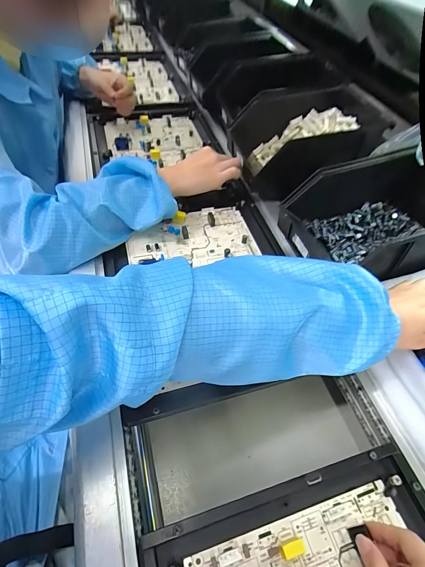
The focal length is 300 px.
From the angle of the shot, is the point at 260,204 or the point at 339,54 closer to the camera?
the point at 260,204

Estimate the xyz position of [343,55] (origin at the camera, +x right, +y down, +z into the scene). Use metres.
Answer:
(0.526, -0.914, 1.221)

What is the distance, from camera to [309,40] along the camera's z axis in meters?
1.179

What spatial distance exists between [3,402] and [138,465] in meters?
0.207

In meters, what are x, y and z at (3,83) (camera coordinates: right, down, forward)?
(-0.300, -0.287, 0.437)

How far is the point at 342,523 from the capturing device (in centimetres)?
27.9

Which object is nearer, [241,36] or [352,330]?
[352,330]

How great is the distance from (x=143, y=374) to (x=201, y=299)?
6.9 centimetres

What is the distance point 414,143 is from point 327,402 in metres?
0.383

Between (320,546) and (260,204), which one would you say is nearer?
(320,546)

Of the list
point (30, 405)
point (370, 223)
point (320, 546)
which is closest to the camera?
point (30, 405)

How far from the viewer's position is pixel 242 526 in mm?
272

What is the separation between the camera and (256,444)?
0.406 m

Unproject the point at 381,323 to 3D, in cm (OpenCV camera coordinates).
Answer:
(15.1, 3.6, 27.2)

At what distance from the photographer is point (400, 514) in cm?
28.8

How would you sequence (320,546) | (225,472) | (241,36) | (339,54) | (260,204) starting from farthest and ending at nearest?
1. (339,54)
2. (241,36)
3. (260,204)
4. (225,472)
5. (320,546)

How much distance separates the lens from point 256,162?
585 mm

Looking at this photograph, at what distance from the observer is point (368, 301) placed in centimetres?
28.0

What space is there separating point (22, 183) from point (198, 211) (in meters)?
0.258

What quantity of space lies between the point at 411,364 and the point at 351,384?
0.233 ft

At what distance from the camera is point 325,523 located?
27.9 cm

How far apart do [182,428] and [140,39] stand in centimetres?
119.4

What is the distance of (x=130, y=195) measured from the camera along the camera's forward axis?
447 millimetres
